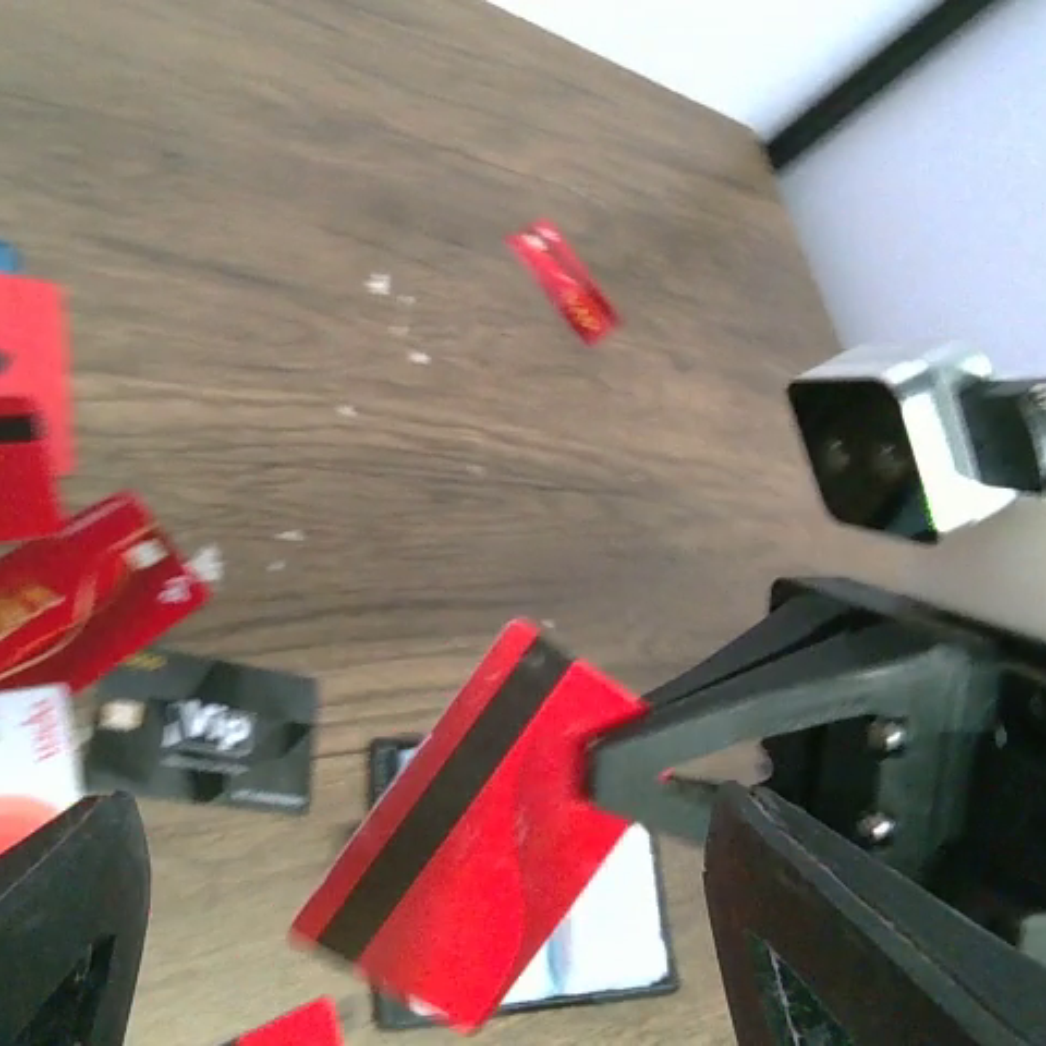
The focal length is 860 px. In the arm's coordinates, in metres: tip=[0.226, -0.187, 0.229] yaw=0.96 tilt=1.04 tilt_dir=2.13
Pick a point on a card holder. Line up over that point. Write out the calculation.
Card holder: pixel (552, 986)
Going straight down, the gripper lands at: (31, 924)
Error right in the image: about 0.201 m
Error up in the image: about -0.018 m
Image right, in the arm's axes = (cos(yaw), sin(yaw)) = (cos(0.96), sin(0.96)) = (0.574, 0.819)
Image up, in the arm's axes = (-sin(yaw), cos(yaw)) = (-0.819, 0.574)
Move = error right * image right + error up * image up = 0.201 * (0.574, 0.819) + (-0.018) * (-0.819, 0.574) = (0.130, 0.154) m
Target = tip + move = (0.226, -0.187) + (0.130, 0.154) = (0.356, -0.033) m
Distance to move = sqrt(0.130^2 + 0.154^2) = 0.202 m
Already lined up (within 0.02 m)? 0.202 >= 0.02, so no
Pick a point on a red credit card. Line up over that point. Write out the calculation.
Red credit card: pixel (460, 872)
Going straight down, the gripper lands at: (31, 924)
Error right in the image: about 0.061 m
Error up in the image: about 0.007 m
Image right, in the arm's axes = (cos(yaw), sin(yaw)) = (cos(0.96), sin(0.96)) = (0.574, 0.819)
Image up, in the arm's axes = (-sin(yaw), cos(yaw)) = (-0.819, 0.574)
Move = error right * image right + error up * image up = 0.061 * (0.574, 0.819) + 0.007 * (-0.819, 0.574) = (0.029, 0.054) m
Target = tip + move = (0.226, -0.187) + (0.029, 0.054) = (0.255, -0.133) m
Distance to move = sqrt(0.029^2 + 0.054^2) = 0.061 m
Already lined up (within 0.02 m)? 0.061 >= 0.02, so no
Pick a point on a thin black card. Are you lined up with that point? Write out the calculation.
Thin black card: pixel (188, 728)
Going straight down, the gripper lands at: (31, 924)
Error right in the image: about 0.042 m
Error up in the image: about 0.066 m
Image right, in the arm's axes = (cos(yaw), sin(yaw)) = (cos(0.96), sin(0.96)) = (0.574, 0.819)
Image up, in the arm's axes = (-sin(yaw), cos(yaw)) = (-0.819, 0.574)
Move = error right * image right + error up * image up = 0.042 * (0.574, 0.819) + 0.066 * (-0.819, 0.574) = (-0.030, 0.072) m
Target = tip + move = (0.226, -0.187) + (-0.030, 0.072) = (0.196, -0.115) m
Distance to move = sqrt((-0.030)^2 + 0.072^2) = 0.078 m
Lined up (within 0.02 m)? 0.078 >= 0.02, so no
